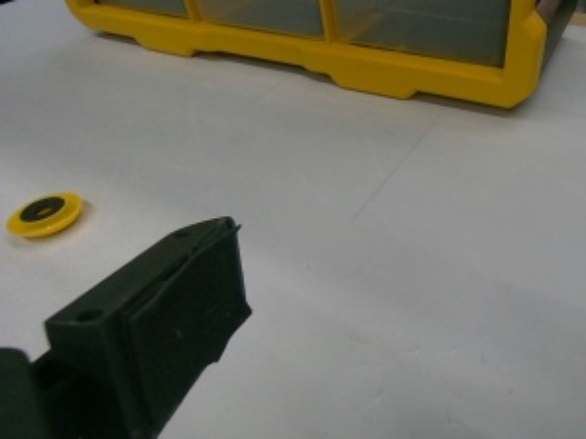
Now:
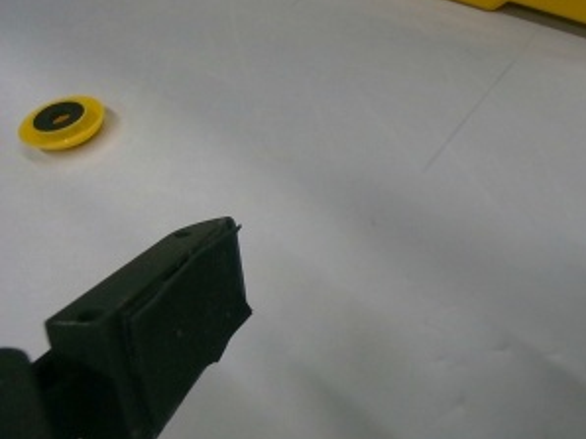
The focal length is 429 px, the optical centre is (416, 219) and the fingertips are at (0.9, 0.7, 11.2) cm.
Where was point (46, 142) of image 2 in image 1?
[30, 231]
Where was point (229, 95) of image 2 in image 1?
[189, 181]
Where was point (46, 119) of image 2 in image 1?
[31, 212]
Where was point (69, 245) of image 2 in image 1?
[48, 310]
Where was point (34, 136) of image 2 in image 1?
[20, 227]
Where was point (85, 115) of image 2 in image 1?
[65, 206]
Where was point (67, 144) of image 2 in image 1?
[49, 231]
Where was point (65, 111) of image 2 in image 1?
[48, 205]
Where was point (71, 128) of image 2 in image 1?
[53, 218]
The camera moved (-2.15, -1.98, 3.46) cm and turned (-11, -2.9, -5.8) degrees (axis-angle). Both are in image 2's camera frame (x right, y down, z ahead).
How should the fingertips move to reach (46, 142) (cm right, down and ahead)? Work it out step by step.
Same point in image 1: (30, 231)
Lens distortion: small
Without the rotation = (30, 231) rotated by (11, 2.9, 5.8) degrees = (65, 112)
Parallax in y = 112 − 142 = -30 px
Pixels from centre = 112 − 219 = -107 px
Depth = (focal length × move down − pixels from centre × move ahead) ÷ parallax = (429 × (-1.98) − (-107) × 3.46) ÷ (-30) = (-849.42 − (-370.22)) ÷ (-30) = -479.2 ÷ (-30) = 16.0 cm
Right of the camera ≈ -14.0 cm
Down from the camera ≈ -2.9 cm
Offset = (right, down, depth) − fingertips = (-14.0, -2.9, 16.0) − (0.9, 0.7, 11.2) = (-14.9, -3.6, 4.8) cm
Would closing now pinch that exact spot? no
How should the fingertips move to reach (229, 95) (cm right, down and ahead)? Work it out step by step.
Same point in image 1: (189, 181)
Lens distortion: small
Without the rotation = (189, 181) rotated by (11, 2.9, 5.8) degrees = (217, 75)
Parallax in y = 75 − 95 = -20 px
Pixels from centre = 75 − 219 = -144 px
Depth = (focal length × move down − pixels from centre × move ahead) ÷ parallax = (429 × (-1.98) − (-144) × 3.46) ÷ (-20) = (-849.42 − (-498.24)) ÷ (-20) = -351.18 ÷ (-20) = 17.6 cm
Right of the camera = (x − centre x) × depth ÷ focal length = (229 − 416) × 17.6 ÷ 429 = -7.7 cm
Down from the camera = (y − centre y) × depth ÷ focal length = (95 − 219) × 17.6 ÷ 429 = -5.1 cm
Offset = (right, down, depth) − fingertips = (-7.7, -5.1, 17.6) − (0.9, 0.7, 11.2) = (-8.6, -5.8, 6.4) cm
Would closing now pinch that exact spot? no
